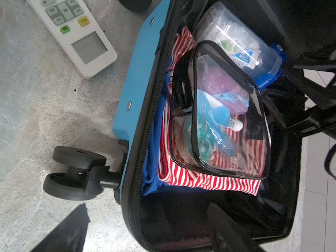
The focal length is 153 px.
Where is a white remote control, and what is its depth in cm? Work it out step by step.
Pixel: (69, 24)
Opposite edges: (49, 30), (84, 4)
Apparent span = sqrt((84 - 49)**2 + (30 - 4)**2) = 44 px
Actual span ~ 5.4 cm
Distance from the camera = focal length * actual span / apparent span = 153 * 5.4 / 44 = 18.8 cm
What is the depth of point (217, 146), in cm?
20.8
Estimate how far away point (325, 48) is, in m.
0.29
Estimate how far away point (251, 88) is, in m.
0.24
